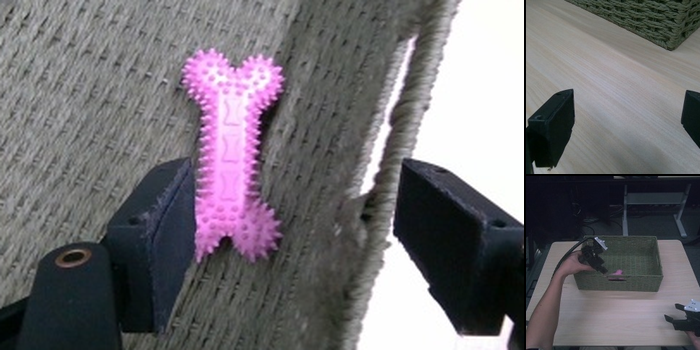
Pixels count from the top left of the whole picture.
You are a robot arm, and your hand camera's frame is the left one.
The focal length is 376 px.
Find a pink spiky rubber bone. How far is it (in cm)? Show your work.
Pixel: (231, 152)
Edges: (233, 67), (239, 249)
Size in pixels = √((239 - 233)² + (249 - 67)²) = 182 px
Actual size ≈ 10.1 cm
Distance = focal length · actual size / size in pixels = 376 · 10.1 / 182 = 20.9 cm
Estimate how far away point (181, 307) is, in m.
0.21
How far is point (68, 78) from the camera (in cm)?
23.1
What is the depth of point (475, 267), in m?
0.07
